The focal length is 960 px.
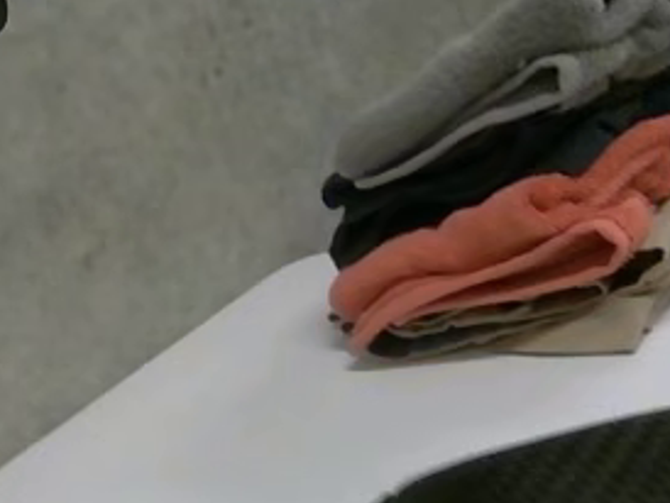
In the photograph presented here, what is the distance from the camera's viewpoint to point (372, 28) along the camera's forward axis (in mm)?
1177

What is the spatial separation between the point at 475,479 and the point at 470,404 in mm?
372

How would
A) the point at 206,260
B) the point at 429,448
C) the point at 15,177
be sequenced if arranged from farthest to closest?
the point at 206,260 > the point at 15,177 > the point at 429,448

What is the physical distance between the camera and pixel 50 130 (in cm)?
80.5

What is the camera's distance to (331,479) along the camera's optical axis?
526mm

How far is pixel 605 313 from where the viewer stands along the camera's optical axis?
563 millimetres

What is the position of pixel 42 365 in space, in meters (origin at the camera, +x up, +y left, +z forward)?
(-0.092, 0.236, 0.776)

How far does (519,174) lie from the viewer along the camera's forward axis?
1.875ft

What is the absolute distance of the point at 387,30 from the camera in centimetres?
119.9

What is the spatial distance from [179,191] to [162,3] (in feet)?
0.594

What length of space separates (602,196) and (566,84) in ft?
0.235

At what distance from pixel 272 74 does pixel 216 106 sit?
0.097m

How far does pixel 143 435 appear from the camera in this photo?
68.7 cm

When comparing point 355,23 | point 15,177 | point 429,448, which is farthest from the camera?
point 355,23

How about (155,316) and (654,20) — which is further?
(155,316)

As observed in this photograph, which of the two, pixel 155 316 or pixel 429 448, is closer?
pixel 429 448

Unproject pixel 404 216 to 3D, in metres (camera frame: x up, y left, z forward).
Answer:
(0.024, -0.046, 0.639)

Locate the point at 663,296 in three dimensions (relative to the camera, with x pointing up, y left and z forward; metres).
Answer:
(-0.027, -0.196, 0.570)

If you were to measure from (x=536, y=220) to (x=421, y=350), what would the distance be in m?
0.136

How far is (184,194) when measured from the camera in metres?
0.915

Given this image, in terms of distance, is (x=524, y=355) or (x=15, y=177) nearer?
(x=524, y=355)

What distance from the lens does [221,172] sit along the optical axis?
955 millimetres

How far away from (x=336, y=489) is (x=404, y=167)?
0.700 feet
